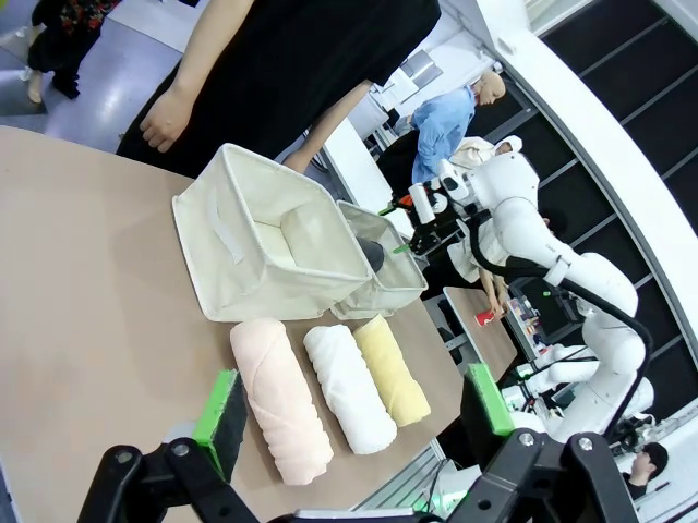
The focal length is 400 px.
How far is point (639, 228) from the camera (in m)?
3.21
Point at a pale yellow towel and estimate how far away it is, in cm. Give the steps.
Position in the image: (400, 392)
Edges: (365, 324), (416, 422)
Size in the image = sqrt((416 - 365)^2 + (422 - 324)^2) = 110 px
Actual size ≈ 20.8 cm
Distance from the camera = focal length * actual size / size in the image = 400 * 20.8 / 110 = 75.6 cm
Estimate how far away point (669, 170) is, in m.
3.01
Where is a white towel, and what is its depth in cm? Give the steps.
Position in the image: (350, 391)
Edges: (320, 327), (379, 450)
Size in the image = sqrt((379 - 320)^2 + (450 - 327)^2) = 136 px
Actual size ≈ 21.0 cm
Distance from the camera = focal length * actual size / size in the image = 400 * 21.0 / 136 = 61.8 cm
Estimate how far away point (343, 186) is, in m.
1.39
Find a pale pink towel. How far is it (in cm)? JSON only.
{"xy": [277, 389], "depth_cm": 45.6}
